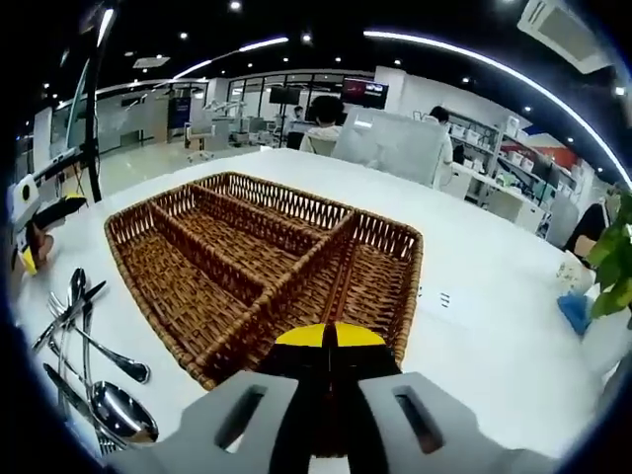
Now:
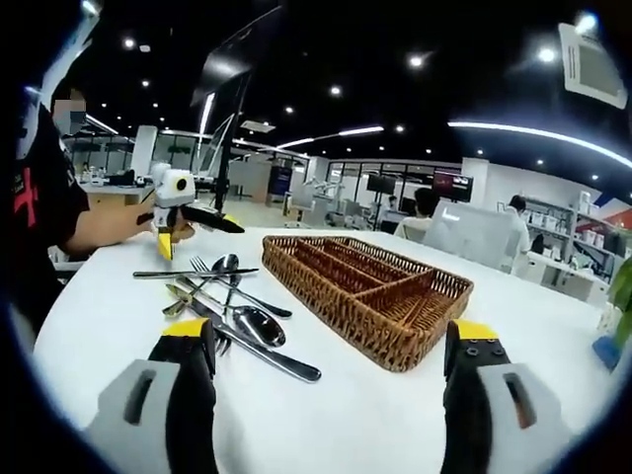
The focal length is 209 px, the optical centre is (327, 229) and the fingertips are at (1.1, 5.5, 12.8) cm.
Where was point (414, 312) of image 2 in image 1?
[334, 308]
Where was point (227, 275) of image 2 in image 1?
[80, 308]
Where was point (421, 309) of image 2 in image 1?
[344, 296]
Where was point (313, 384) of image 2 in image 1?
out of view
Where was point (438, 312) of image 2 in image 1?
[373, 293]
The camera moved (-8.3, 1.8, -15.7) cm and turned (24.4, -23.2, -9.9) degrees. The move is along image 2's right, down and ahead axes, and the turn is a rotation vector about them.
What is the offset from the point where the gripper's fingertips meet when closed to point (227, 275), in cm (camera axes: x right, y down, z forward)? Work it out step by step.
Same point in image 1: (80, 308)
Lens distortion: large, but it mostly cancels out here
With the camera's turn undone = (80, 308) rotated by (-24.4, 23.2, 9.9) degrees = (183, 349)
Disparity in y = 349 - 275 = 74 px
Pixels from centre = 349 - 229 = 120 px
Depth = (focal length * move down - pixels from centre * move ahead) / disparity = (209 * 1.8 - 120 * (-15.7)) / 74 = (376.2 - (-1884)) / 74 = 2260.2 / 74 = 30.5 cm
Right of the camera ~ -16.3 cm
Down from the camera ~ 7.5 cm
Offset = (right, down, depth) - fingertips = (-16.3, 7.5, 30.5) - (1.1, 5.5, 12.8) = (-17.4, 2.0, 17.7) cm
Between the fingers? no
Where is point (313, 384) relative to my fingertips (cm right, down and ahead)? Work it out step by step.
Same point in image 1: out of view, so can't triangulate
Depth ~ 15.2 cm
Right of the camera ~ -1.3 cm
Down from the camera ~ 14.3 cm
Offset = (right, down, depth) - fingertips = (-1.3, 14.3, 15.2) - (1.1, 5.5, 12.8) = (-2.4, 8.8, 2.4) cm
Between the fingers? no
